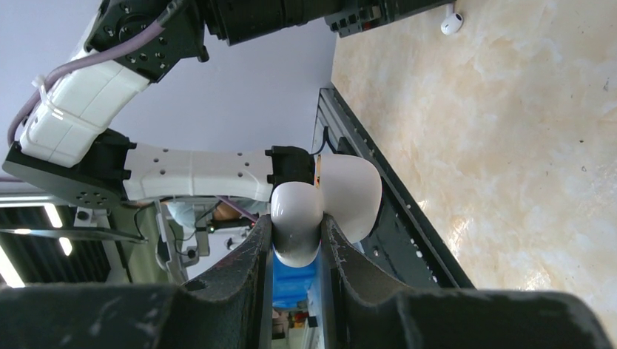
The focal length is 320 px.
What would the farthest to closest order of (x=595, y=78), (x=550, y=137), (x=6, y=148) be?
(x=6, y=148) > (x=550, y=137) > (x=595, y=78)

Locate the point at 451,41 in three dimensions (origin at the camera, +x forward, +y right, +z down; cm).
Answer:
(29.6, 13.3, -12.3)

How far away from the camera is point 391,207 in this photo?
0.42m

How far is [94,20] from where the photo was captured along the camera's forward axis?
248 mm

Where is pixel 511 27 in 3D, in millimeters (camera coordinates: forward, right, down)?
(231, 148, -107)

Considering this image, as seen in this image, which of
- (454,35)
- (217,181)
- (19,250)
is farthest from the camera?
(19,250)

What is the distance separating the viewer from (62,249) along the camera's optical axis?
3.34 meters

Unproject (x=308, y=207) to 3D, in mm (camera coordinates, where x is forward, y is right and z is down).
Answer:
(128, 0, 13)

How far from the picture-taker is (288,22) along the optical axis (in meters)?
0.26

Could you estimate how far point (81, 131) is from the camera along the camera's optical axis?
1.062ft

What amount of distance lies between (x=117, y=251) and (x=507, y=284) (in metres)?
4.83

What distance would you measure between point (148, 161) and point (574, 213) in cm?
43.9

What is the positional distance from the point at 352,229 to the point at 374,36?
39.2 cm

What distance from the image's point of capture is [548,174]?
0.673ft

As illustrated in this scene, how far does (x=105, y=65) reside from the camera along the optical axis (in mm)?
262

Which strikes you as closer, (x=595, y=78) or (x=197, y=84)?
(x=595, y=78)

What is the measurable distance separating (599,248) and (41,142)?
469 millimetres

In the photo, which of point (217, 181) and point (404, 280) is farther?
point (217, 181)

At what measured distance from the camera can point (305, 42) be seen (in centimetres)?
69.5

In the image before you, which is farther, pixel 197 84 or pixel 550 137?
pixel 197 84

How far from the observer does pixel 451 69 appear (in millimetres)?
298

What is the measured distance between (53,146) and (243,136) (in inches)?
18.93

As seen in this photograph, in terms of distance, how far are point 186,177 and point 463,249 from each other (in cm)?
34.3
